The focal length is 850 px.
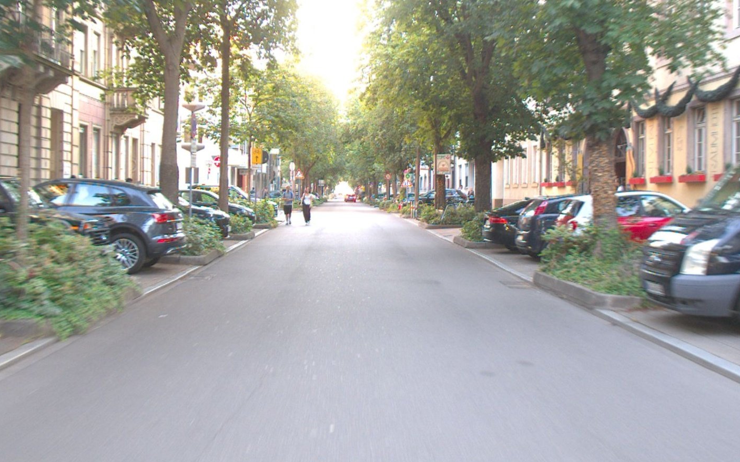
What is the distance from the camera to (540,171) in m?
43.0

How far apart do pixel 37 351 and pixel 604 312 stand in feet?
23.5

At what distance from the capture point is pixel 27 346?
872 centimetres

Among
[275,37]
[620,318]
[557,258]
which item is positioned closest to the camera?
[620,318]

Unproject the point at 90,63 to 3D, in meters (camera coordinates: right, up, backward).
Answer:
(-11.00, 6.29, -33.10)

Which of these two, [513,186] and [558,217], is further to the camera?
[513,186]

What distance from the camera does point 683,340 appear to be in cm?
936

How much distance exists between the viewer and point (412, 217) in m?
46.3

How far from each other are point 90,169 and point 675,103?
21.5 meters

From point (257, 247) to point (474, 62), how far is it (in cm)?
833

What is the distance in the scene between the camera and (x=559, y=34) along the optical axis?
1464 centimetres

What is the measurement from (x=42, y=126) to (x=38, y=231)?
14963 mm

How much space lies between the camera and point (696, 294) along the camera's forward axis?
9286mm

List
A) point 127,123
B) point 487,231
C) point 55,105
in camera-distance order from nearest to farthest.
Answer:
point 487,231
point 55,105
point 127,123

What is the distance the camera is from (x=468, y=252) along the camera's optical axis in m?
23.6

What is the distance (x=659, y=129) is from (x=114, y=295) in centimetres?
2091

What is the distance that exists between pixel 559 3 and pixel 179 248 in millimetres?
8340

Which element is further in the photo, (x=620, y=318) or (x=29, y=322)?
(x=620, y=318)

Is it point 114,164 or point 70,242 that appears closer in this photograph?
point 70,242

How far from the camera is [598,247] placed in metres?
14.7

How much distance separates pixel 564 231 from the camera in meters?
15.3

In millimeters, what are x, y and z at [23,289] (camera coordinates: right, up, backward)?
(-3757, -611, -9211)

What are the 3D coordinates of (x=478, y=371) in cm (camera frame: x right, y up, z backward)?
(99, -122, -778)
